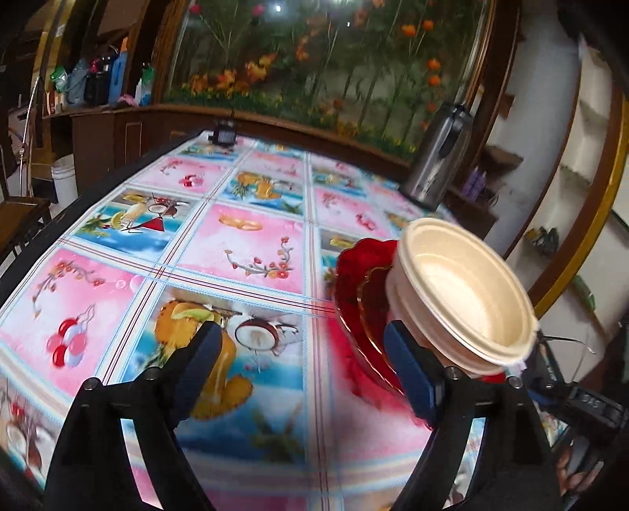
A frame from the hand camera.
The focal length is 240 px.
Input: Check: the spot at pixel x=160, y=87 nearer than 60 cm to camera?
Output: Nope.
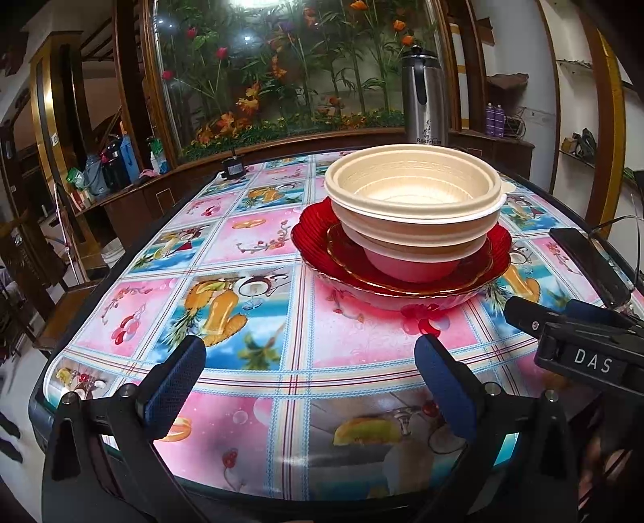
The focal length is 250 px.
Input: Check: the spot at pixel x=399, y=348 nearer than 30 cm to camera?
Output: Yep.
